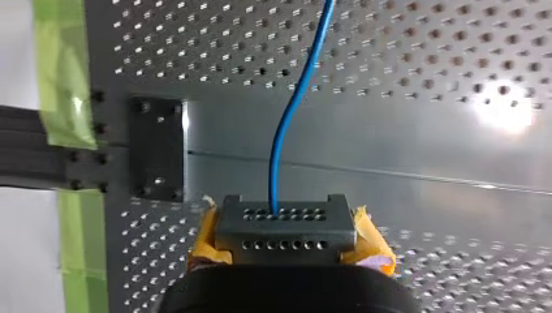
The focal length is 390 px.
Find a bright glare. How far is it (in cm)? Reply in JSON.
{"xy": [503, 107], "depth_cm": 32.4}
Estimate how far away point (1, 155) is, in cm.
40.4
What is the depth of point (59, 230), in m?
0.410
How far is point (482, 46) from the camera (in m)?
0.315
